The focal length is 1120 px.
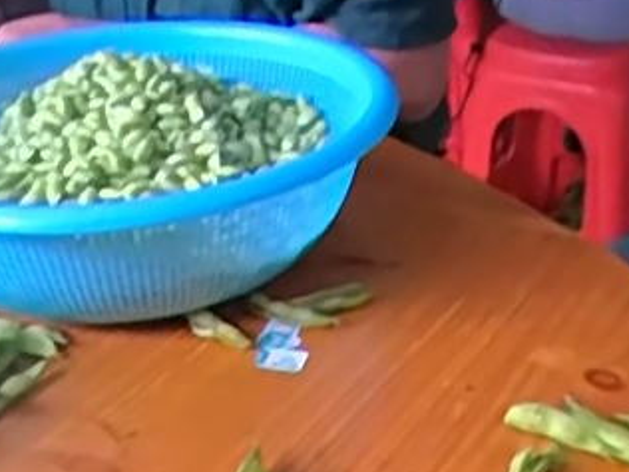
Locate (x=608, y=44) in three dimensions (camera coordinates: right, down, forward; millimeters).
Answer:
(516, -336, 1989)

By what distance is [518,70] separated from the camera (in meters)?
1.974

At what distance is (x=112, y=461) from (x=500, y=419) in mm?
165

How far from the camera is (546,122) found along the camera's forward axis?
203.9 centimetres

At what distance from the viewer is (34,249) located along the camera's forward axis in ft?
1.632

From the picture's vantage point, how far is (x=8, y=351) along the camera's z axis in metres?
0.537

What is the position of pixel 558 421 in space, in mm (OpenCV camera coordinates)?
(101, 77, 467)

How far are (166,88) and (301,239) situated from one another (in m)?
0.125

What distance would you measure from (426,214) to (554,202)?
71.27 inches

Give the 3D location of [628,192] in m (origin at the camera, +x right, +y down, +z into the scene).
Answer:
(0.618, -0.086, 2.232)

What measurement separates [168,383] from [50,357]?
0.205ft

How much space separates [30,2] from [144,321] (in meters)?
0.568

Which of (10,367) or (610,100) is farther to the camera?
(610,100)

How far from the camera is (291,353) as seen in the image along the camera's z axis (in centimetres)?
53.2

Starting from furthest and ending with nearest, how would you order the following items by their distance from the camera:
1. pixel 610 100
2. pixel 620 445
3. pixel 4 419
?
1. pixel 610 100
2. pixel 4 419
3. pixel 620 445

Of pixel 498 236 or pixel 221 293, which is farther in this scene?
pixel 498 236

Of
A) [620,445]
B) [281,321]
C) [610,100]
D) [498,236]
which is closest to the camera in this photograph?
[620,445]

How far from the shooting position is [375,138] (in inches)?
23.14

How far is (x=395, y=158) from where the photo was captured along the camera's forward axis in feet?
2.425

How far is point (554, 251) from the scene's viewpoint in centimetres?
61.2

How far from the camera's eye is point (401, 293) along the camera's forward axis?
22.93 inches

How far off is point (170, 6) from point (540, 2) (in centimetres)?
122.2

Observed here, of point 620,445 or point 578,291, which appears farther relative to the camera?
point 578,291
